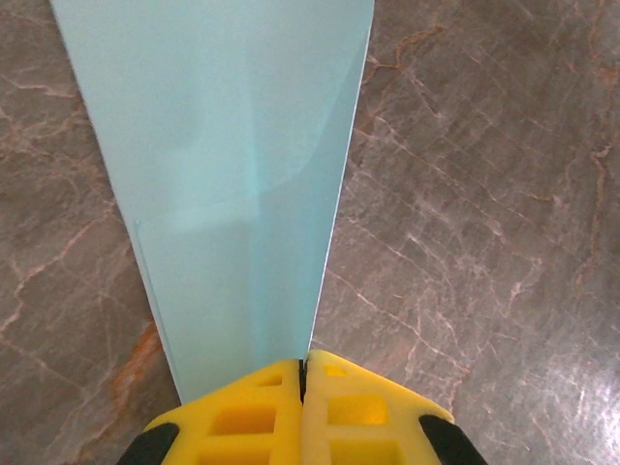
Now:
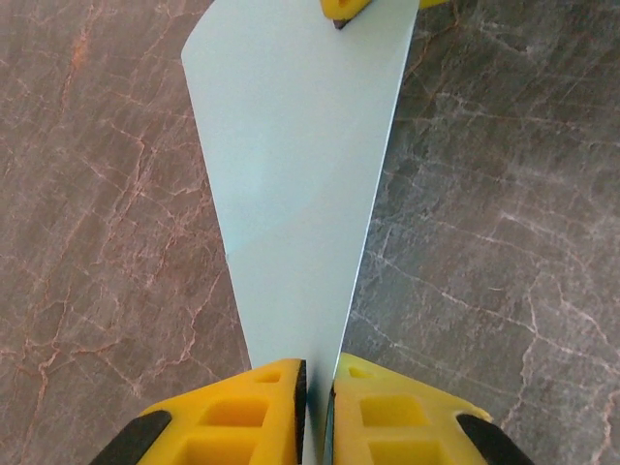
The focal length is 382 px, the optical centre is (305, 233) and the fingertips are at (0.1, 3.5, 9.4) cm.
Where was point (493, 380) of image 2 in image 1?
[387, 373]
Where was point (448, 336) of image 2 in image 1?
[357, 334]
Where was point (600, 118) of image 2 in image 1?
[470, 184]
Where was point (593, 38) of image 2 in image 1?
[472, 127]
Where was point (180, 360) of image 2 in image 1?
out of view
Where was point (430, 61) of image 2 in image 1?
[374, 86]
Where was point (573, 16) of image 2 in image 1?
[464, 107]
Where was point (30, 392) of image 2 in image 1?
out of view
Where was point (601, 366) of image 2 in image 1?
[452, 363]
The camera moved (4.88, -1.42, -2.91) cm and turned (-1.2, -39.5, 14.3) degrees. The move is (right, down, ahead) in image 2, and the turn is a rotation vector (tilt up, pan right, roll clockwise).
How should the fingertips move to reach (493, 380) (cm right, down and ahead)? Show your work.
Same point in image 1: (387, 373)
Lens distortion: small
Corrected for the turn = (387, 373) rotated by (1.2, 39.5, -14.3) degrees = (848, 362)
Parallax in x = 848 - 493 = 355 px
Pixels from centre = 848 - 305 = 543 px
Depth = (focal length * move right - pixels from centre * move ahead) / parallax = (382 * 4.88 - 543 * (-2.91)) / 355 = (1864.16 - (-1580.13)) / 355 = 3444.29 / 355 = 9.7 cm
Right of the camera = (x - centre x) * depth / focal length = (493 - 305) * 9.7 / 382 = 4.8 cm
Down from the camera = (y - centre y) * depth / focal length = (380 - 233) * 9.7 / 382 = 3.7 cm
Offset = (right, down, depth) - fingertips = (4.8, 3.7, 9.7) - (0.1, 3.5, 9.4) = (4.7, 0.2, 0.3) cm
Would closing now pinch that exact spot? maybe
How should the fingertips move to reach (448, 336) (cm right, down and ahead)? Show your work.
Same point in image 1: (357, 334)
Lens distortion: small
Corrected for the turn = (357, 334) rotated by (1.2, 39.5, -14.3) degrees = (755, 304)
Parallax in x = 755 - 448 = 307 px
Pixels from centre = 755 - 305 = 450 px
Depth = (focal length * move right - pixels from centre * move ahead) / parallax = (382 * 4.88 - 450 * (-2.91)) / 307 = (1864.16 - (-1309.5)) / 307 = 3173.66 / 307 = 10.3 cm
Right of the camera = (x - centre x) * depth / focal length = (448 - 305) * 10.3 / 382 = 3.9 cm
Down from the camera = (y - centre y) * depth / focal length = (336 - 233) * 10.3 / 382 = 2.8 cm
Offset = (right, down, depth) - fingertips = (3.9, 2.8, 10.3) - (0.1, 3.5, 9.4) = (3.8, -0.7, 0.9) cm
Would closing now pinch that exact spot? maybe
